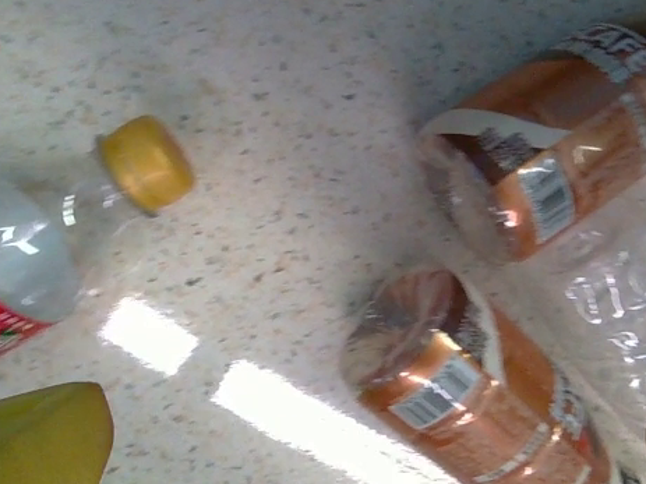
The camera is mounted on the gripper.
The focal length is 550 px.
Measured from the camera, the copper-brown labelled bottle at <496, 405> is 17.3 cm away.
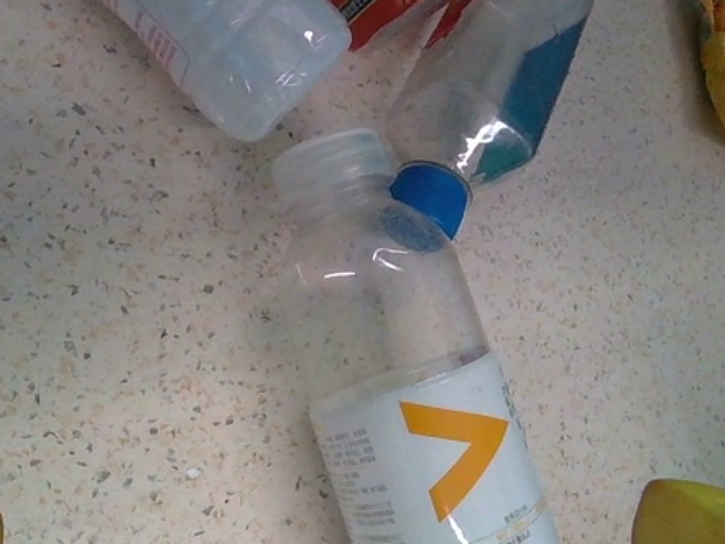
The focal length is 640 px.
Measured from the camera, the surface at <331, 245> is 20.9 cm away.
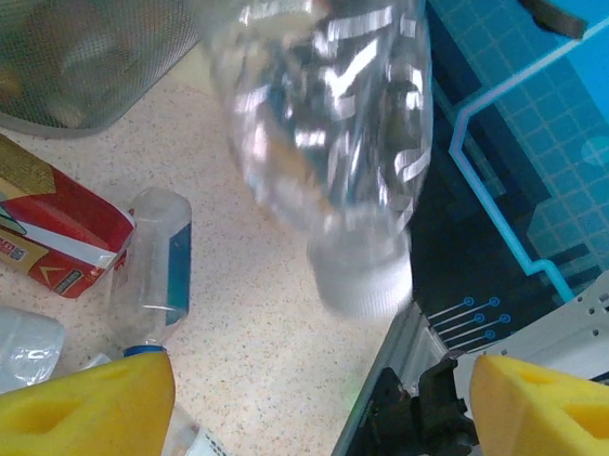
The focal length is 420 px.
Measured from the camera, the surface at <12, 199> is 26.9 cm away.
